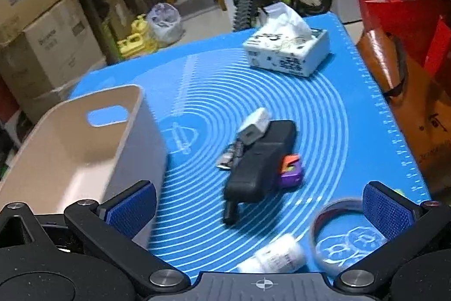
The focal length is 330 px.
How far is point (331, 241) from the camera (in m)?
0.317
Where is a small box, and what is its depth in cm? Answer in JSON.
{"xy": [296, 56], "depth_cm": 53.3}
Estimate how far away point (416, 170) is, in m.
0.358
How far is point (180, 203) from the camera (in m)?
0.402
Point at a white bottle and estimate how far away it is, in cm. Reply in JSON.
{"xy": [283, 256], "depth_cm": 28.2}
